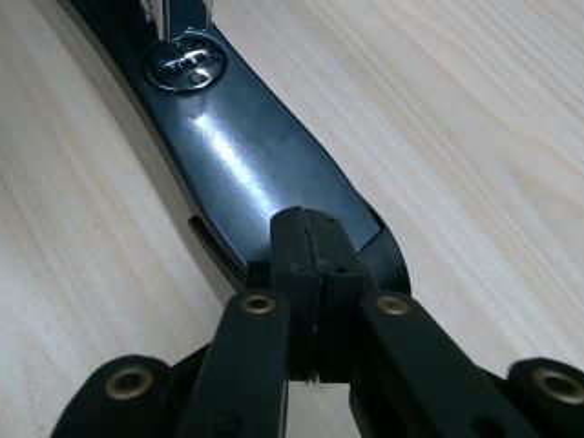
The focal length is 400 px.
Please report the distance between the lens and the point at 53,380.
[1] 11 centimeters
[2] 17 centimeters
1
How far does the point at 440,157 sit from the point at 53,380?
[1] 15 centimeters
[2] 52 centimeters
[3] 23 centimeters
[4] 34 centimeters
1
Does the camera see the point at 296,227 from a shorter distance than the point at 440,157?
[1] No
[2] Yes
2
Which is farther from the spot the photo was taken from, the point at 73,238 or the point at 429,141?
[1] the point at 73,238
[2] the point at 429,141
2
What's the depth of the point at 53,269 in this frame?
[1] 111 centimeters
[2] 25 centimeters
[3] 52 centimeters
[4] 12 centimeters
4
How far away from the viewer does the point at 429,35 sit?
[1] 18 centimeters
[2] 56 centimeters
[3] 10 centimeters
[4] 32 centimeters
1
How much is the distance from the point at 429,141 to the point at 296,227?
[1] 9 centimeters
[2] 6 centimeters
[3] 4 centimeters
1
